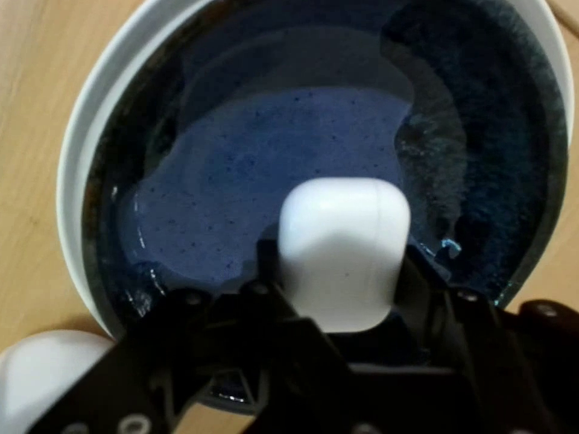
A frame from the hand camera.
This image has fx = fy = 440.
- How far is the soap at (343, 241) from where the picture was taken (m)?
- 0.153 metres
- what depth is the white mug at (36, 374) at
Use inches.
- 8.2 inches
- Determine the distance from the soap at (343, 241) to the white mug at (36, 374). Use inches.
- 6.6 inches
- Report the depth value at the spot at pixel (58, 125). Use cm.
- 19.1 centimetres
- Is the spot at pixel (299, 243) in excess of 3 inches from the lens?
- yep
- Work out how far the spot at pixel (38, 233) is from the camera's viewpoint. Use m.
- 0.214 metres
